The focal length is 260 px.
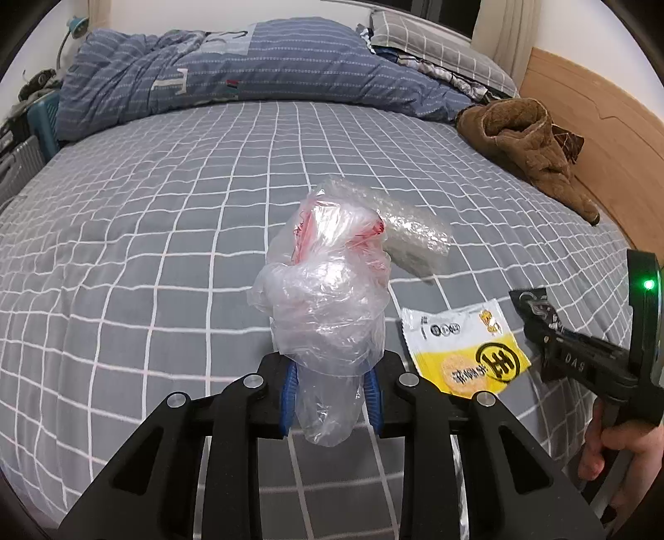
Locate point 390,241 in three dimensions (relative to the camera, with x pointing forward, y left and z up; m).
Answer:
(0.215, -0.053, 0.027)

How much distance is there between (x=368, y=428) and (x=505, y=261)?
25.0cm

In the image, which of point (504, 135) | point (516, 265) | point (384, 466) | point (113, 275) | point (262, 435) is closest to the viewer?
point (262, 435)

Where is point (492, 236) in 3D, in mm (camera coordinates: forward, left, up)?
(284, -215, 48)

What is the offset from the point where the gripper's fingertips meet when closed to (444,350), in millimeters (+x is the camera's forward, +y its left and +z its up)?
(37, -85, -22)

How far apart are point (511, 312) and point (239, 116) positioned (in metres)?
0.667

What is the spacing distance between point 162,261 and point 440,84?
98.3 centimetres

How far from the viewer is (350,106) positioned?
0.662m

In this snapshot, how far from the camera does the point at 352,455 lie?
0.121 metres

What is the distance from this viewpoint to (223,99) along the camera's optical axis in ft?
1.939

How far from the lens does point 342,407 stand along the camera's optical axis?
93 millimetres

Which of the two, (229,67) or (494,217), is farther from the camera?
(229,67)

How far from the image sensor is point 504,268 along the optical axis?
0.810 feet

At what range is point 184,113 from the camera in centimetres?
55.0

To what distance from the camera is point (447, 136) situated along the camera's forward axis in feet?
1.999

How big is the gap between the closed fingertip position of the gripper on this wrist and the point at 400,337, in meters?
0.074

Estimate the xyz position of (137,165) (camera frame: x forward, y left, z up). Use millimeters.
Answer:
(328, 340, 191)

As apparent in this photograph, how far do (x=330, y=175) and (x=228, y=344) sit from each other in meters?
0.257

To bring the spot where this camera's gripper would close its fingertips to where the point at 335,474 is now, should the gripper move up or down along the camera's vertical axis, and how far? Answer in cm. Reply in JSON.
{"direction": "down", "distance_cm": 8.0}

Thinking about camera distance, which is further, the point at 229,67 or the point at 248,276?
the point at 229,67

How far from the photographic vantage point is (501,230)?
0.300 metres

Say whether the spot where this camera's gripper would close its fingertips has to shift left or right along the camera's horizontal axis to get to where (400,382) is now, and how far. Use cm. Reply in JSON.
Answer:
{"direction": "right", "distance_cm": 2.3}

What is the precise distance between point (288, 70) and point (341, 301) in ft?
2.471

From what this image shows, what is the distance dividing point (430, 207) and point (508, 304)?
158 millimetres

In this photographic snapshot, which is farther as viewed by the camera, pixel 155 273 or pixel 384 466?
pixel 155 273

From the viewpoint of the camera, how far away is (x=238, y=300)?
18.6 centimetres

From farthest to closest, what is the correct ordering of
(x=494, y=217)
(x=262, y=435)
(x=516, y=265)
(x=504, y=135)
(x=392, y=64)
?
(x=392, y=64) > (x=504, y=135) > (x=494, y=217) > (x=516, y=265) > (x=262, y=435)
